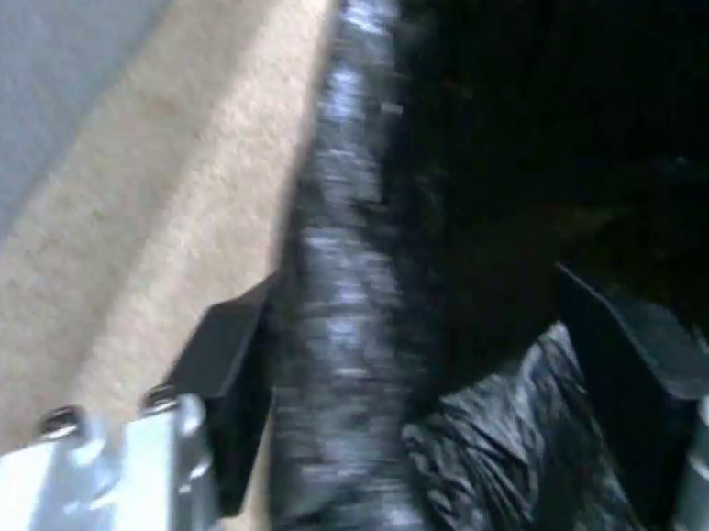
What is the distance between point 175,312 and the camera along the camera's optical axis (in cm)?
34.6

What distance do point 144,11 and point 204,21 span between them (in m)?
0.049

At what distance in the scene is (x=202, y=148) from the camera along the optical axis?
0.387 metres

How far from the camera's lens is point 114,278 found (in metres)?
0.350

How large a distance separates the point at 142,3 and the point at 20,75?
4.30 inches

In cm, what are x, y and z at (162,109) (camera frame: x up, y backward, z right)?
(9.8, -39.5, -16.0)

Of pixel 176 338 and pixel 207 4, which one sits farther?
pixel 207 4

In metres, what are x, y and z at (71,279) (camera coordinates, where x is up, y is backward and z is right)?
(-0.008, -0.345, -0.207)

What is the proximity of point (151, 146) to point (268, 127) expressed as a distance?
0.094 meters

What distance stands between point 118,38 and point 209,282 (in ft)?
0.559

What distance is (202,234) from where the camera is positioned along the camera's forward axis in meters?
0.365

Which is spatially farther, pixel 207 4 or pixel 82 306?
pixel 207 4

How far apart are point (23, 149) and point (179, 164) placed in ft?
0.333

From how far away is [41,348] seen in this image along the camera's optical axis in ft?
1.080

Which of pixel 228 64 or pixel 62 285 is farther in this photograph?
pixel 228 64

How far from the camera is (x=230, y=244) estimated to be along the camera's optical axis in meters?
0.363

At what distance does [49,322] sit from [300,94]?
9.19 inches

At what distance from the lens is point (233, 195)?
1.231ft

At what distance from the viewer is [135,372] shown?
0.333 metres

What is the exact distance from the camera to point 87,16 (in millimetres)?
349

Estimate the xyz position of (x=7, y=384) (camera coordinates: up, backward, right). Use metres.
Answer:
(-0.061, -0.320, -0.235)
